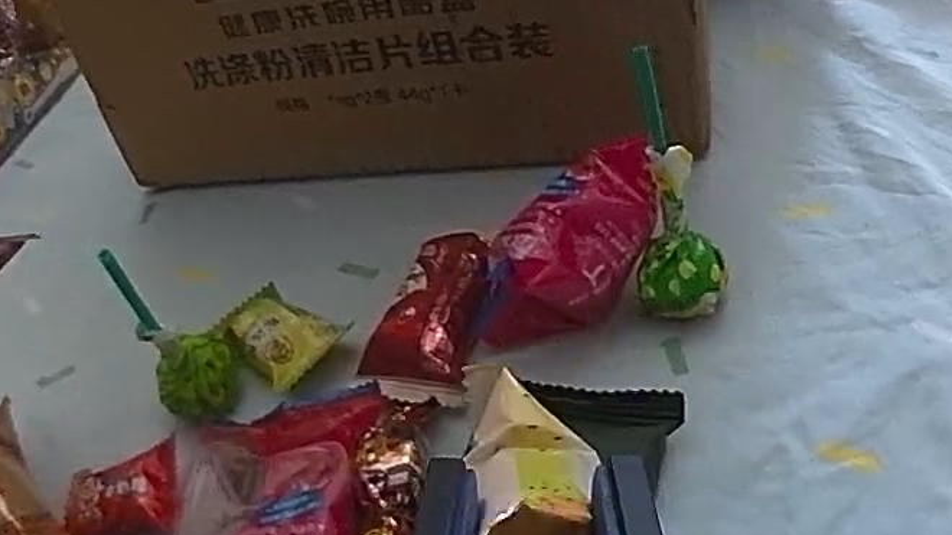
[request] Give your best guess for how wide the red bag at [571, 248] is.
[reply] 3.5 cm.
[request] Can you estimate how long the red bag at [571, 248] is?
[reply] 6.6 cm.
